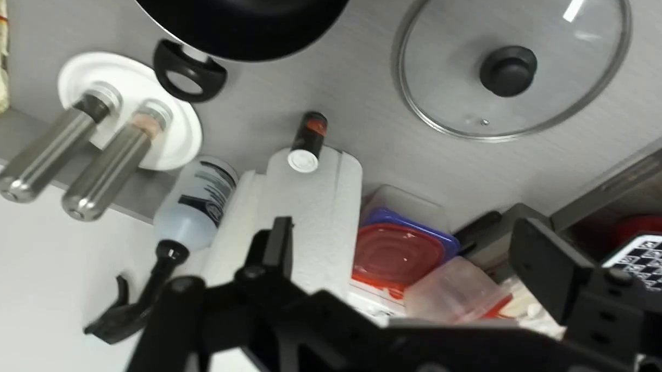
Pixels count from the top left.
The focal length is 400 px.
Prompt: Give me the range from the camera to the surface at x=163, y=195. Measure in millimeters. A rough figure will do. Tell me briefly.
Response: Looks like 749 mm.

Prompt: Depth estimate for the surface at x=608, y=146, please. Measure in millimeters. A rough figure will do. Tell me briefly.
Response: About 548 mm.

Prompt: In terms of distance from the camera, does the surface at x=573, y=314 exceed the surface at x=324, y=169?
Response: no

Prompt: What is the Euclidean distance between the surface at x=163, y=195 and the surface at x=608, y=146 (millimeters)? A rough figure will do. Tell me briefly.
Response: Approximately 725 mm.

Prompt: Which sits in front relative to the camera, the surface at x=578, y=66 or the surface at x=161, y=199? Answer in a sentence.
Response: It looks like the surface at x=578, y=66 is nearer.

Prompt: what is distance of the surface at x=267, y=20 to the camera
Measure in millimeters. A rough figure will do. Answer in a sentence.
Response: The surface at x=267, y=20 sits about 467 mm away.

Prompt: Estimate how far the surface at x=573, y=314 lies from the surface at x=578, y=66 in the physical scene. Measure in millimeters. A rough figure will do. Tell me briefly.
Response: 484 mm

